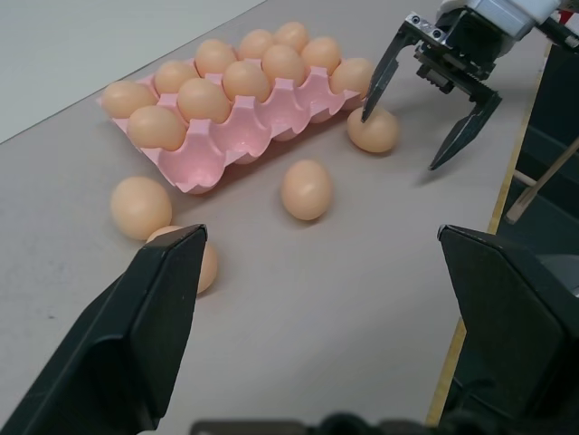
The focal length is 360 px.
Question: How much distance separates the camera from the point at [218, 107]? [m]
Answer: 0.298 m

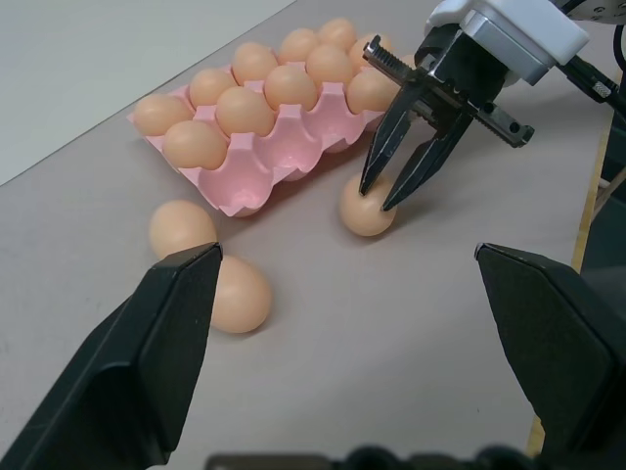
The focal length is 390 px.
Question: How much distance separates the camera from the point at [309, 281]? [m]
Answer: 0.236 m

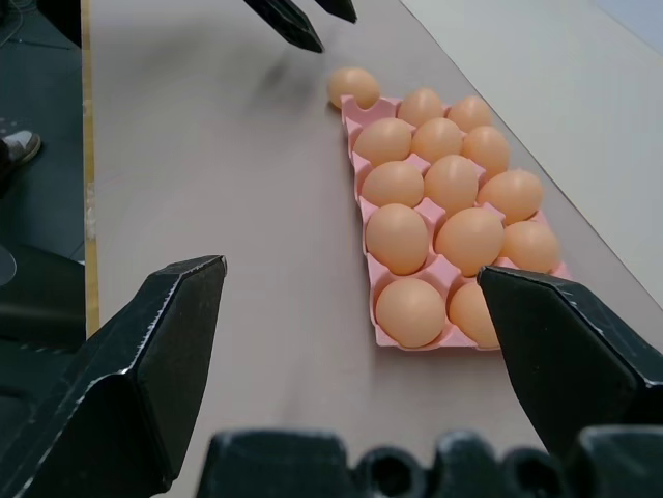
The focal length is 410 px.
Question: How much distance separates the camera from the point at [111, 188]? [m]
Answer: 0.289 m

